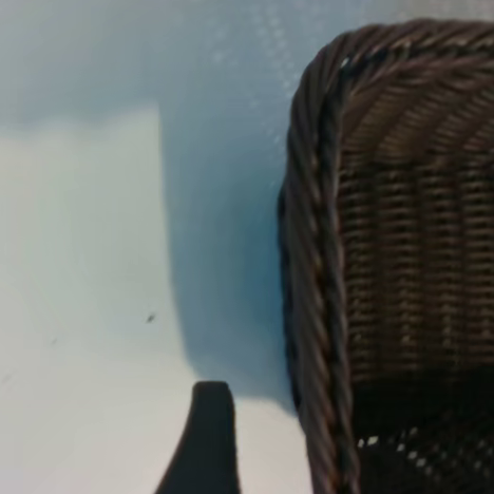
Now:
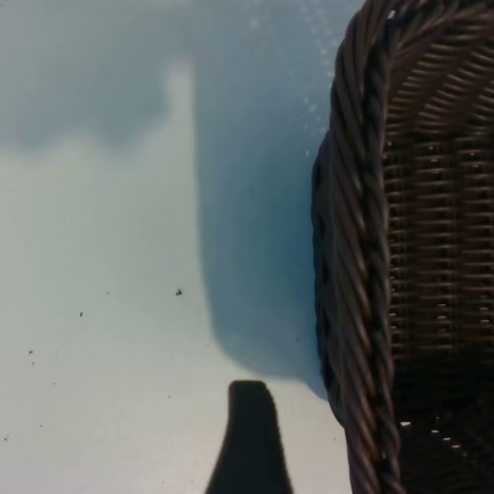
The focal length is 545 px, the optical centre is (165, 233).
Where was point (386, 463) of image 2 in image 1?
[347, 488]
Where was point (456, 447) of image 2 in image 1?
[420, 464]
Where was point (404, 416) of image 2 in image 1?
[371, 433]
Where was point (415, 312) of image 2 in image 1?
[379, 334]
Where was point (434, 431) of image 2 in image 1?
[399, 448]
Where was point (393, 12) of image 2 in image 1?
[346, 60]
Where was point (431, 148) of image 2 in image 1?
[392, 176]
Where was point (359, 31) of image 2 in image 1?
[312, 81]
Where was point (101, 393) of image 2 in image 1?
[76, 419]
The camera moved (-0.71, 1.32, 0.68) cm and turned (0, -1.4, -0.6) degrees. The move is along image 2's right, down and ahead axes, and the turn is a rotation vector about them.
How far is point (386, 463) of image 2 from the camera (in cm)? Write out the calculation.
Match in image 1: (347, 488)
Lens distortion: small
With the camera's turn undone = (347, 488) rotated by (0, 1.4, 0.6) degrees = (359, 492)
Disparity in y = 492 − 463 = 29 px
Pixels from centre = 492 − 233 = 259 px
Depth = (focal length × move down − pixels from centre × move ahead) / disparity = (545 × 1.32 − 259 × 0.68) / 29 = (719.4 − 176.12) / 29 = 543.28 / 29 = 18.7 cm
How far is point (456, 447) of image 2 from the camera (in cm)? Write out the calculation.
Match in image 1: (420, 464)
Lens distortion: small
With the camera's turn undone = (420, 464) rotated by (0, 1.4, 0.6) degrees = (434, 469)
Disparity in x = 434 − 456 = -22 px
Pixels from centre = 434 − 165 = 269 px
Depth = (focal length × move right − pixels from centre × move ahead) / disparity = (545 × (-0.71) − 269 × 0.68) / (-22) = (-386.95 − 182.92) / (-22) = -569.87 / (-22) = 25.9 cm
